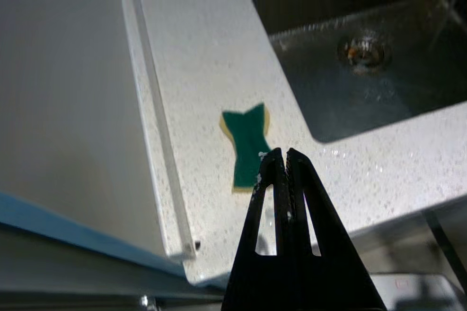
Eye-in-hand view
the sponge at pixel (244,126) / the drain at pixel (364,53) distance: 46 centimetres
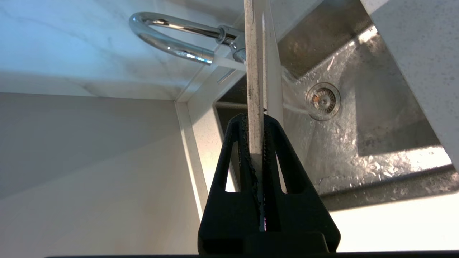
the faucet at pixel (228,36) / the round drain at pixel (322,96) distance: 34 centimetres
